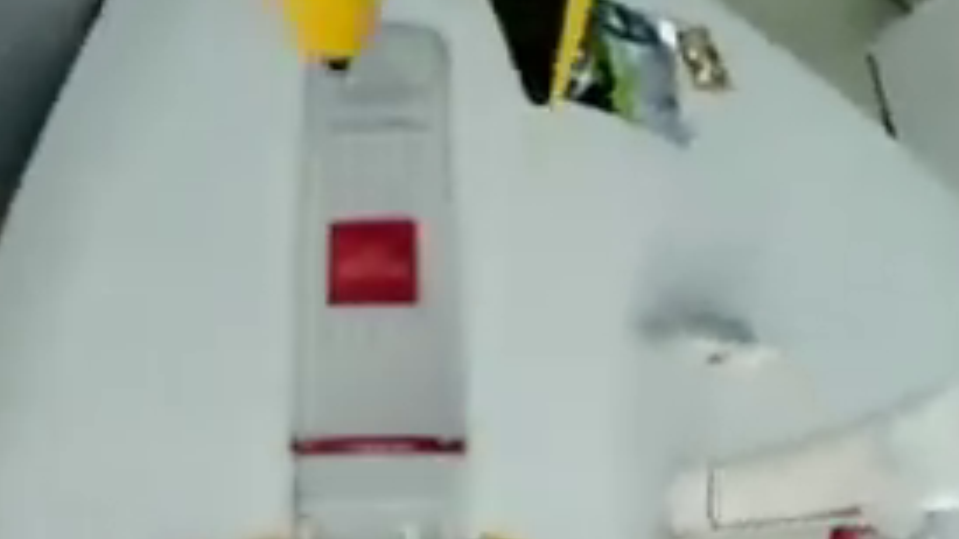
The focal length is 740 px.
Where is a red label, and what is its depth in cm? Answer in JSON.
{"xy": [369, 253], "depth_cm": 12.3}
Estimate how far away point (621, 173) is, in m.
0.467
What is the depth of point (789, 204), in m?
0.551
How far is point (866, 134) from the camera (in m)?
0.686
